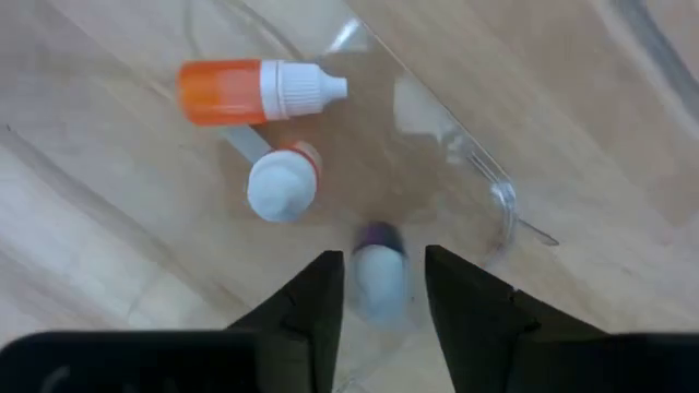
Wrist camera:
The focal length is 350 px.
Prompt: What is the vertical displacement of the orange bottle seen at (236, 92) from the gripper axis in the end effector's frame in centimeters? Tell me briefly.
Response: About 4.9 cm up.

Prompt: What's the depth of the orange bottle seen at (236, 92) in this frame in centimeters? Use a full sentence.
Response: The camera is 9.9 cm from the orange bottle seen at (236, 92).

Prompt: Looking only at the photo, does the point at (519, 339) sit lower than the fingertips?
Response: Yes.

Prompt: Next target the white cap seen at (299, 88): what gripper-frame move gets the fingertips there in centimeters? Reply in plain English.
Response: 2.5 cm to the left, 5.0 cm up and 0.9 cm forward in the hand's frame.

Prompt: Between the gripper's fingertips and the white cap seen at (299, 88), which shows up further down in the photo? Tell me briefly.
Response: In the photo, the gripper's fingertips appear further down.

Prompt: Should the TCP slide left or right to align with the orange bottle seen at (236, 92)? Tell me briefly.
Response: Should be left.

